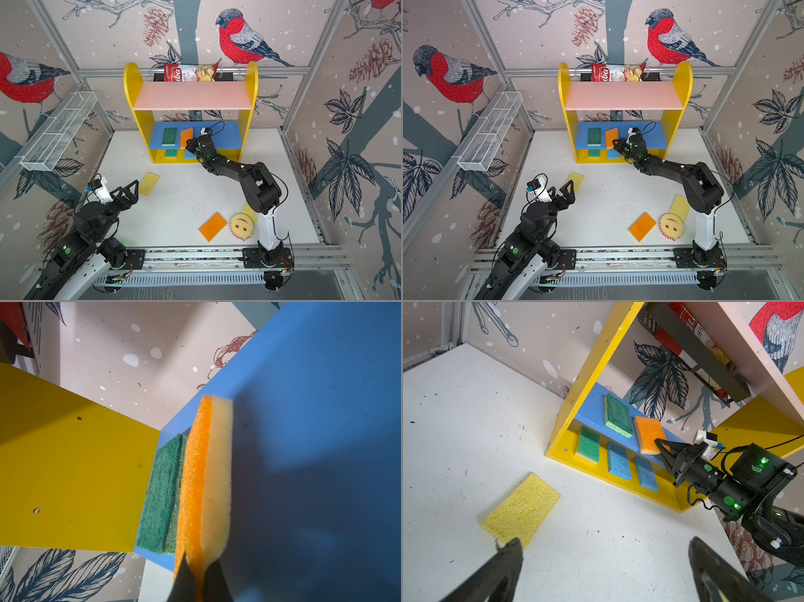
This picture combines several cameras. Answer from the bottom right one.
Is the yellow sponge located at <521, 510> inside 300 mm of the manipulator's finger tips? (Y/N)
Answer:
Y.
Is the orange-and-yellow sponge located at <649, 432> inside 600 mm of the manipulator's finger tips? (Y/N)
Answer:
Y.
